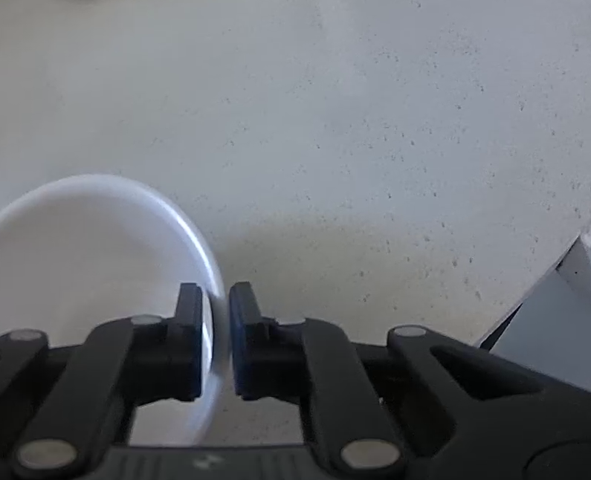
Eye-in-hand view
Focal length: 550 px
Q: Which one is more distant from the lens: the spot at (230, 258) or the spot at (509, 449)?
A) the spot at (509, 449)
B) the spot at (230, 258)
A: B
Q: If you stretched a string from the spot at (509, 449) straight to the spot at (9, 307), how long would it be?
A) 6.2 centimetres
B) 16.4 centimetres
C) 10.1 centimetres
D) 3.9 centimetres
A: B
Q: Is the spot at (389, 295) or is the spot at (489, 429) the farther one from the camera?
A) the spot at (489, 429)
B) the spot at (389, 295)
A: B
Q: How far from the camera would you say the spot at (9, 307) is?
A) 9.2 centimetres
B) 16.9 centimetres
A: B
